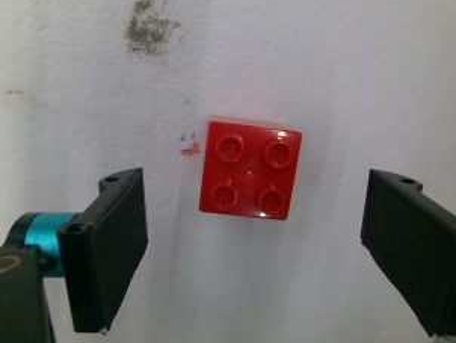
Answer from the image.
Q: How much jaw opening does the red brick at [251, 169] require? I need it in centimetres. Tell me briefly.
A: The true width of the red brick at [251, 169] is 3.0 cm.
